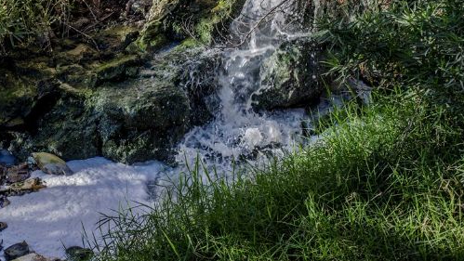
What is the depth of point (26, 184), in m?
4.406
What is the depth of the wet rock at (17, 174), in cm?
454.3
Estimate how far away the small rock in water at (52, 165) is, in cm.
460.5
